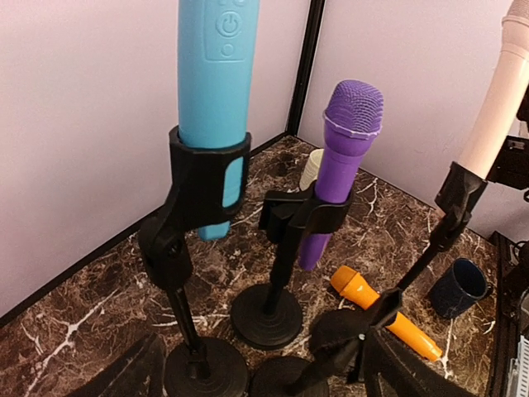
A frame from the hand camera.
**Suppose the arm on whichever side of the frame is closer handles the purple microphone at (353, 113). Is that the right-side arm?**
yes

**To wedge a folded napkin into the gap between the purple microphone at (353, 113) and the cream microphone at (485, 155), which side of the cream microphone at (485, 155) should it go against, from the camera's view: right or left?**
left

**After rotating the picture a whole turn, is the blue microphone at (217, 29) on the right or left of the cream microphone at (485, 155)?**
left

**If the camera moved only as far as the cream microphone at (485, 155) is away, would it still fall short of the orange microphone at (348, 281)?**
yes

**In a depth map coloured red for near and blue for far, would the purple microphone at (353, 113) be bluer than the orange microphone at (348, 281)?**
no

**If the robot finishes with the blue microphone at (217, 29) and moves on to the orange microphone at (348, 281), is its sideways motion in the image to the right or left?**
right

